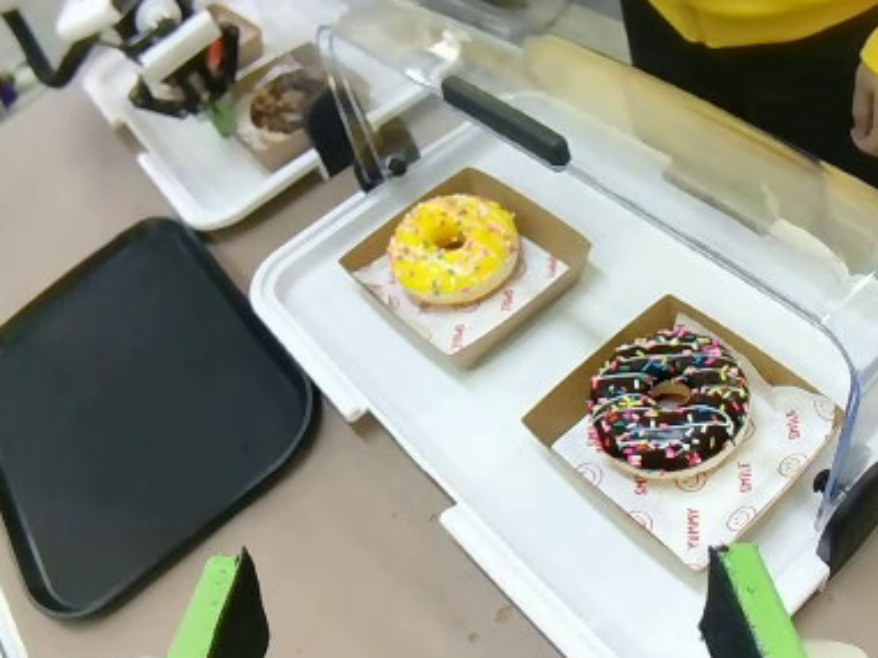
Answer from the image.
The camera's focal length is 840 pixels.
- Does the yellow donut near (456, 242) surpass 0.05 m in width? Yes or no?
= yes
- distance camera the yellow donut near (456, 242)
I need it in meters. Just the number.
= 0.584
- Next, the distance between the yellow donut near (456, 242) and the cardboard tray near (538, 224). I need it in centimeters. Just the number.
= 6.1
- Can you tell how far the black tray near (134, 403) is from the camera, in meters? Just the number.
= 0.596
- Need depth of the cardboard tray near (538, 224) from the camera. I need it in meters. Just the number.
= 0.596
